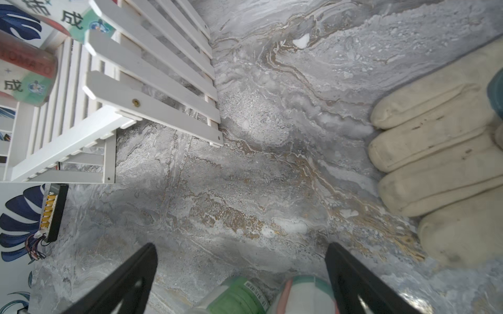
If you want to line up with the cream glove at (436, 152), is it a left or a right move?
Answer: Right, no doubt.
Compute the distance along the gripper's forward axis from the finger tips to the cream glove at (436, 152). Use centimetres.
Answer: 8 centimetres.
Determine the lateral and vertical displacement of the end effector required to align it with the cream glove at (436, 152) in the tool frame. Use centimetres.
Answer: Move the gripper 17 centimetres right and 2 centimetres up.
